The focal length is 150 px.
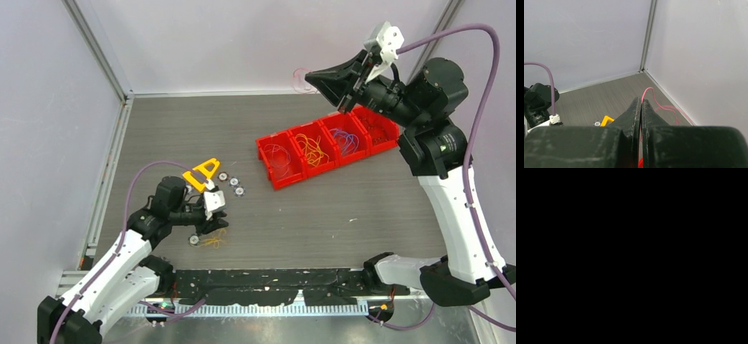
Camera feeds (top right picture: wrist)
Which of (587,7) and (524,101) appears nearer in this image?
(524,101)

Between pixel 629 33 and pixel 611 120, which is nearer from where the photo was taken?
pixel 611 120

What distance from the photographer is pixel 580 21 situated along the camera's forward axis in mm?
738

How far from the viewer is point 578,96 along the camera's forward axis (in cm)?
84.9

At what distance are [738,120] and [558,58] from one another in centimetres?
89.1

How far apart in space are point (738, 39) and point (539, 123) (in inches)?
27.83

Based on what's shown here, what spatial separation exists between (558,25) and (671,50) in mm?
572

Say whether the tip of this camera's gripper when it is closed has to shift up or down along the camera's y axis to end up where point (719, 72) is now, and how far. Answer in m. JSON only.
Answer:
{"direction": "up", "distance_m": 0.067}

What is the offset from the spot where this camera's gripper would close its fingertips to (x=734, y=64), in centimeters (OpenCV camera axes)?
(37.2, -9.5, 40.9)

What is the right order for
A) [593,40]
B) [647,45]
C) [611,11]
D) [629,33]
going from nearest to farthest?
[611,11], [593,40], [629,33], [647,45]

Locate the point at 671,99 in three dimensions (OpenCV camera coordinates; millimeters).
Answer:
(219, 97, 911)

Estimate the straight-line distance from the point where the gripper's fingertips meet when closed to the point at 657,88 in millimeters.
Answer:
835

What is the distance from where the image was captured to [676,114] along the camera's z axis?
32.62 inches

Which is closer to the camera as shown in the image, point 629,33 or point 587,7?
point 587,7

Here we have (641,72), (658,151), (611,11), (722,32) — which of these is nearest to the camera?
(658,151)

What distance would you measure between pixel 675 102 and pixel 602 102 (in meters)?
0.421

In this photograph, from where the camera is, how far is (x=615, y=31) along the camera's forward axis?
856mm

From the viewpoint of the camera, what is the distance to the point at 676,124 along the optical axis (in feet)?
2.554

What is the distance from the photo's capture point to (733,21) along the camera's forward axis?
0.526 metres

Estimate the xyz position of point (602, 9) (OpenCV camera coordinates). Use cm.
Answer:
(-16.4, -36.5, 74.7)

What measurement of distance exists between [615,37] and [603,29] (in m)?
0.080

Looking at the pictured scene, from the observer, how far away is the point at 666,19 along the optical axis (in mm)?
814

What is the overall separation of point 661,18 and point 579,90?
62.2cm

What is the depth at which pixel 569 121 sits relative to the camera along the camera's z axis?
72.8cm

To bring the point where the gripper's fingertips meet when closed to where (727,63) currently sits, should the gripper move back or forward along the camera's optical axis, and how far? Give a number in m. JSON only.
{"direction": "forward", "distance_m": 0.429}

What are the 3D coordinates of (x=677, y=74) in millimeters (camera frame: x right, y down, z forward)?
(232, -56, 841)

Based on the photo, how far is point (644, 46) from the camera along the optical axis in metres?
1.012
